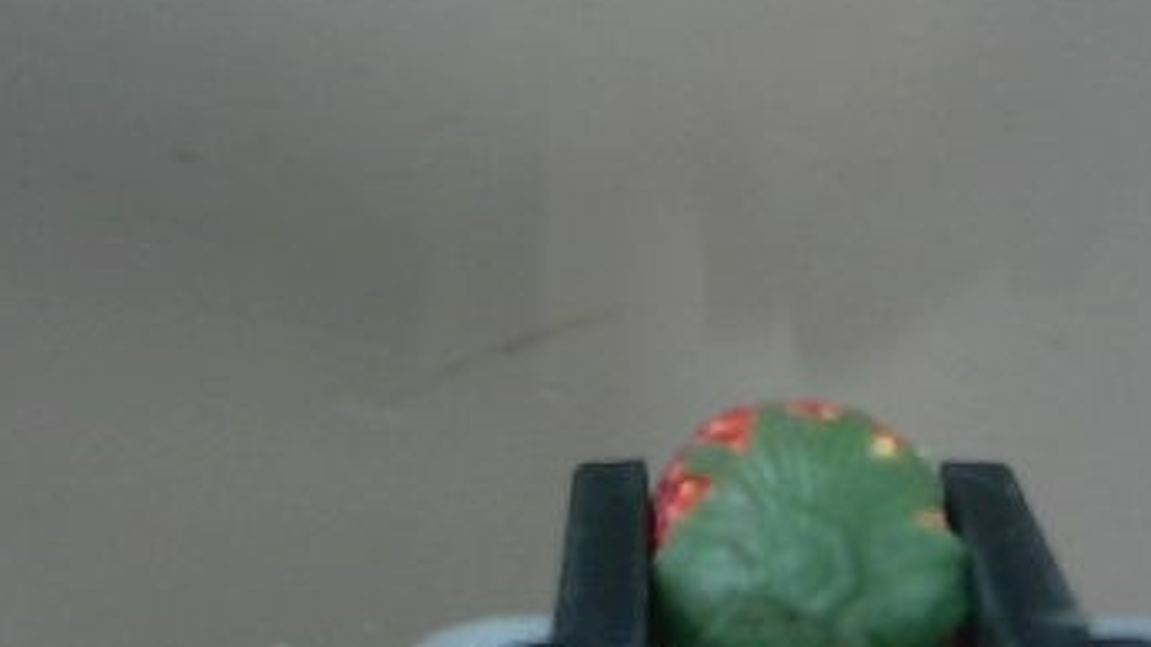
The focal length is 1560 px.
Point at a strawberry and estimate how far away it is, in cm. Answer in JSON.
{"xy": [809, 571], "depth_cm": 13.7}
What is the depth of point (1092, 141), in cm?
18.5
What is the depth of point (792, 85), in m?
0.181
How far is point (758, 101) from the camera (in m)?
0.181
